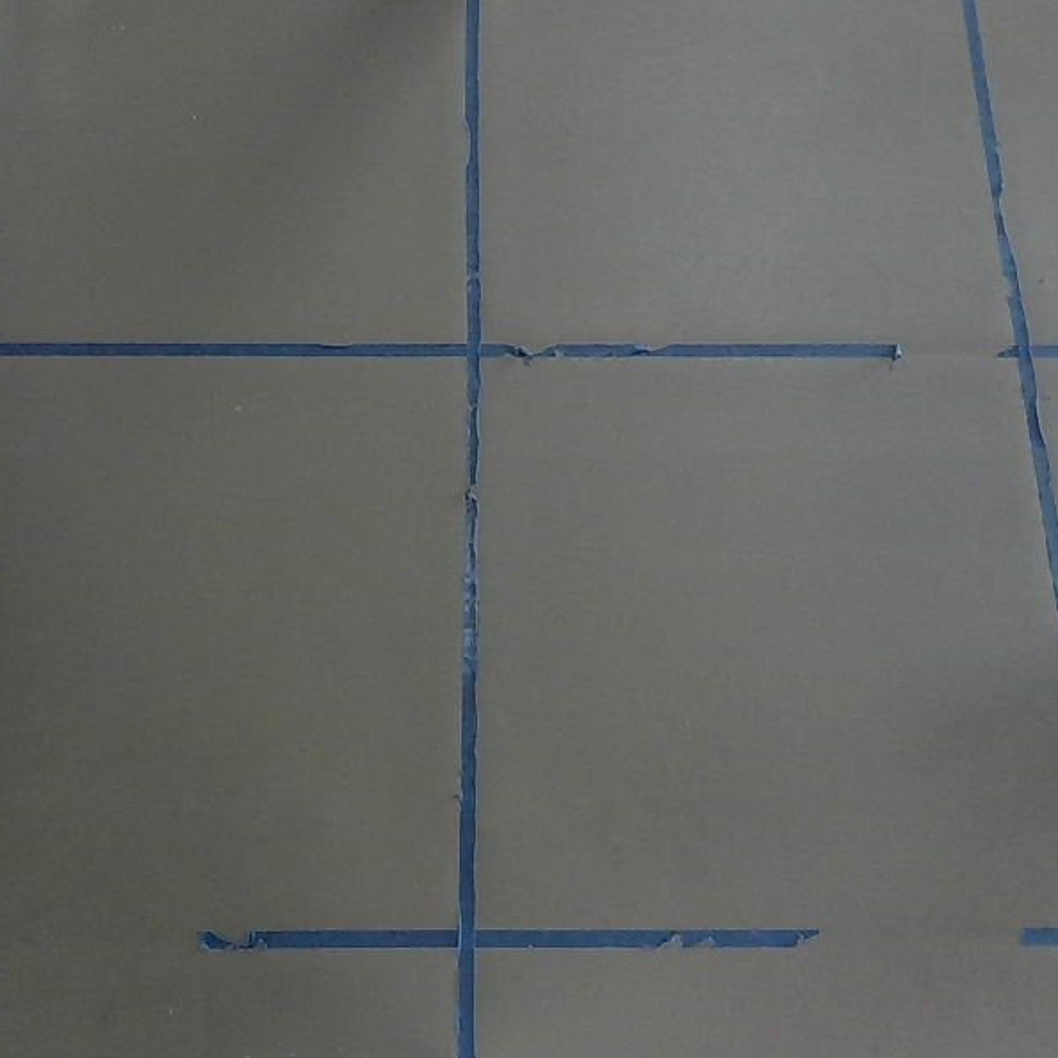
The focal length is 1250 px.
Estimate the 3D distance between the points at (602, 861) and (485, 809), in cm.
8.0
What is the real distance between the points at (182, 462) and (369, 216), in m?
0.234
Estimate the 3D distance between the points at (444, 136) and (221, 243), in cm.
19.2
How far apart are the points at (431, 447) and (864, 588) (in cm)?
31.1
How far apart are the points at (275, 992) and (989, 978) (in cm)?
43.1
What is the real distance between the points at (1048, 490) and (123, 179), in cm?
71.0
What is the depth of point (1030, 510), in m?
0.859
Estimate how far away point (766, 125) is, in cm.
97.5
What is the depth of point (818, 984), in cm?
75.2
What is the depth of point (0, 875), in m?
0.765
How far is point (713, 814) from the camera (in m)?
0.785
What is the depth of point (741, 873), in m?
0.771
